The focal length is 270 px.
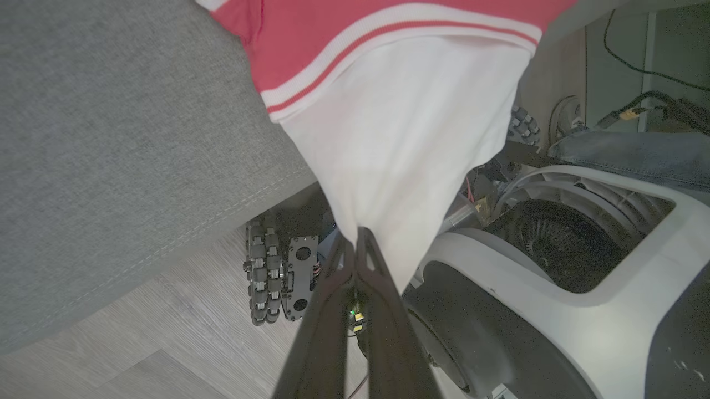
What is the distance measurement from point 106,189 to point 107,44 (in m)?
0.08

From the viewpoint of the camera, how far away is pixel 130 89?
0.14 m

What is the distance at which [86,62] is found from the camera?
0.425ft

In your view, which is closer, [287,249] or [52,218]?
[52,218]

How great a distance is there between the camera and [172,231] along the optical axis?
0.19m

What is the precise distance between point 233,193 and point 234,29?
102 mm

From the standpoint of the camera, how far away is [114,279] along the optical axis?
7.20 inches

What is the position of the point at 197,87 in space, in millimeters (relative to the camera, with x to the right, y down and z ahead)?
(-92, -73, 155)

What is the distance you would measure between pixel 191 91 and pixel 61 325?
0.616 ft

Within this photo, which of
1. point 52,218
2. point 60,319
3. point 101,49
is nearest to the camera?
point 101,49

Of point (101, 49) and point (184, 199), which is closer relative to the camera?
point (101, 49)

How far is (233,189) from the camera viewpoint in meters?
0.19

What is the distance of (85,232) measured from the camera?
162mm

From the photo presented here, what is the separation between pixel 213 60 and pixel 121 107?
56 mm

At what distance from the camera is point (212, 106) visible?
0.16 m

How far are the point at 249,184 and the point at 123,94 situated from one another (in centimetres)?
8.6

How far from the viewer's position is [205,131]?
168 mm

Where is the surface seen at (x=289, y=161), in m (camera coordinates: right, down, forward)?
(-0.049, -0.038, 0.203)

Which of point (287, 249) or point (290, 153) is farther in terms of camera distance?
point (287, 249)

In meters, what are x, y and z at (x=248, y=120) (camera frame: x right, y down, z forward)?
(-0.070, -0.060, 0.176)

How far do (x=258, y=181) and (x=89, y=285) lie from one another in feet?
0.44

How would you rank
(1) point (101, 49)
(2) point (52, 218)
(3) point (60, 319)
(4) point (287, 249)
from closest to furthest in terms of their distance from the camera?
(1) point (101, 49), (2) point (52, 218), (3) point (60, 319), (4) point (287, 249)

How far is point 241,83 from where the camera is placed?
0.16m
